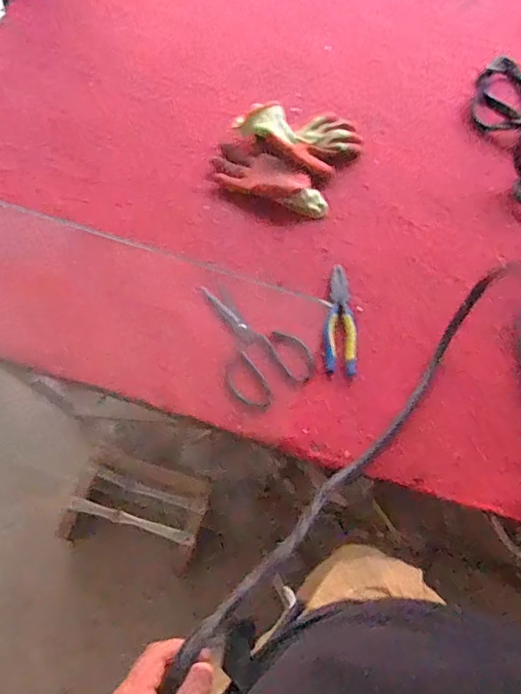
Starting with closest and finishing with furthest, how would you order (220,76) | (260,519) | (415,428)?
(415,428) < (220,76) < (260,519)

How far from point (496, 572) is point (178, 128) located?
91.6cm

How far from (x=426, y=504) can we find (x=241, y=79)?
88.6 cm

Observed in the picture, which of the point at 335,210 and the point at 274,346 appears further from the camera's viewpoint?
the point at 335,210

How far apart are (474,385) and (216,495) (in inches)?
33.05

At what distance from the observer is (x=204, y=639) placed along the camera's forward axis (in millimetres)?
433

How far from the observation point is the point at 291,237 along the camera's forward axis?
2.845 feet

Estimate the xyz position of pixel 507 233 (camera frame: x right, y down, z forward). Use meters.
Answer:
(0.444, -0.203, 0.887)

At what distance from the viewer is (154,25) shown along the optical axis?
1.129 m

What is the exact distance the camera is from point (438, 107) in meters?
1.010

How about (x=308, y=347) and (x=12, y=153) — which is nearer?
(x=308, y=347)

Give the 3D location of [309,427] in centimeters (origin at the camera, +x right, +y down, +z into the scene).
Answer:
(7.4, 12.2, 74.2)

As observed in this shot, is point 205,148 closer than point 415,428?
No

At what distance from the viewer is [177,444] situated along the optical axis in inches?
55.03

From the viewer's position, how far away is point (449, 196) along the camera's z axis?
36.77 inches

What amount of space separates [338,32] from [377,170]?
15.82 inches

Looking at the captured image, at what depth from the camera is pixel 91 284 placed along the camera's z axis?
0.794 metres

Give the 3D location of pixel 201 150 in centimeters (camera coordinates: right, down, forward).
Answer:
(-11.1, -36.8, 92.6)

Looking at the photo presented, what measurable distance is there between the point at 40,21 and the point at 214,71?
42.2 cm

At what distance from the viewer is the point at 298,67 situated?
1088mm

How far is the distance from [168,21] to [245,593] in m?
1.193

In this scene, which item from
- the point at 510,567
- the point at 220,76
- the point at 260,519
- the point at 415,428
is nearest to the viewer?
the point at 510,567

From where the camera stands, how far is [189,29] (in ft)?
3.680
